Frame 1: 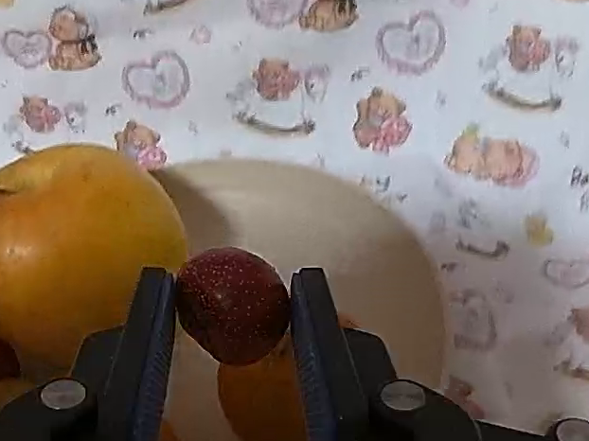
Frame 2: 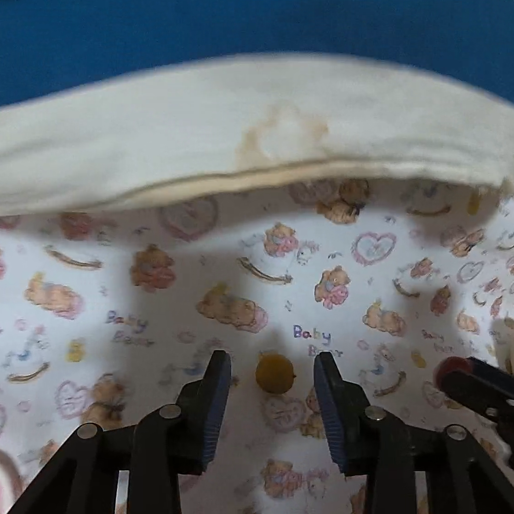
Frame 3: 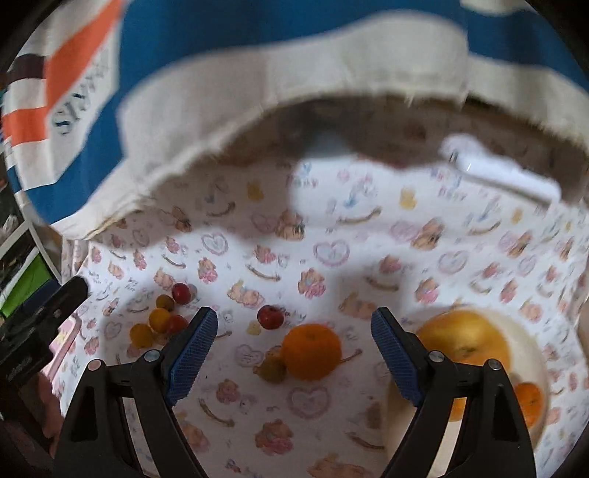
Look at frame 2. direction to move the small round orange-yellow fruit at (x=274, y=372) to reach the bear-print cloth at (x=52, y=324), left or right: left
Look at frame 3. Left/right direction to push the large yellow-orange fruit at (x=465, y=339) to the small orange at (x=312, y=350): left.
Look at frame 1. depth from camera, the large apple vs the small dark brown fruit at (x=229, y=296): farther
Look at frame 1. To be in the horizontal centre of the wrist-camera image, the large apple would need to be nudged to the right.
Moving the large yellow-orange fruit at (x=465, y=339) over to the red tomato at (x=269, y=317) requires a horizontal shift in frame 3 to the left.
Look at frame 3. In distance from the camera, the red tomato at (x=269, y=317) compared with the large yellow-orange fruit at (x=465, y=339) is farther.
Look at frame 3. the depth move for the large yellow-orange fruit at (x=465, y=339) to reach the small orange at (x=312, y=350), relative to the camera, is farther
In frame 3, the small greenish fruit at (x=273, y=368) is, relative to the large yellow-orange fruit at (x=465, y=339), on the left.
